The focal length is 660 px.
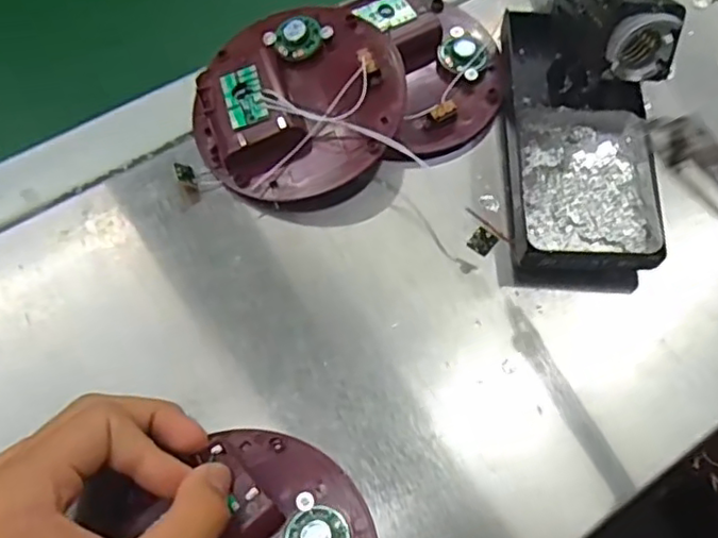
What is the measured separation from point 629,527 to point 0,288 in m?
0.48

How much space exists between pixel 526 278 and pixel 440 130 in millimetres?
103

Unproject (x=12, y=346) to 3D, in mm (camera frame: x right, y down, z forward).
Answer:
(-171, 38, 336)

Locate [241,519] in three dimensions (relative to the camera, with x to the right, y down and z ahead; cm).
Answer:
(-4.9, 10.5, 27.5)

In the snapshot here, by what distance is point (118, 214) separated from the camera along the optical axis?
36.9cm

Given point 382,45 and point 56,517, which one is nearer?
point 56,517

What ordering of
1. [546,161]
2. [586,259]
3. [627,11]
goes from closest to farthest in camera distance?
[627,11]
[586,259]
[546,161]

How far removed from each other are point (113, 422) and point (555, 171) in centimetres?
26.0

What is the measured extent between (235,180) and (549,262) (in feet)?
0.58

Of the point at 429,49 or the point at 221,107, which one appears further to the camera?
the point at 429,49

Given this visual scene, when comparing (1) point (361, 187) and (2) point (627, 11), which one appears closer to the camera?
(2) point (627, 11)

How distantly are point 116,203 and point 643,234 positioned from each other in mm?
285

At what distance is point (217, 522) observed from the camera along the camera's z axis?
259 millimetres

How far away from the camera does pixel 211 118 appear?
1.227 feet

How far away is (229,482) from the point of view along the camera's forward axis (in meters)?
0.28

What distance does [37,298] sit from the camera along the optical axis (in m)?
0.35

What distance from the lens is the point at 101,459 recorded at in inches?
9.90

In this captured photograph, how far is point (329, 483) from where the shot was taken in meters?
0.30

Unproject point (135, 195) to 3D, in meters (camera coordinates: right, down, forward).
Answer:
(-0.122, -0.040, 0.374)

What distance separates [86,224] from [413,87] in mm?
204

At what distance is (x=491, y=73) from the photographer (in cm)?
41.1

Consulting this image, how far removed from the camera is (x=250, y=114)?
36.6 cm

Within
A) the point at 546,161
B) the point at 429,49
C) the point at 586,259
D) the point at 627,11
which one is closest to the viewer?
the point at 627,11
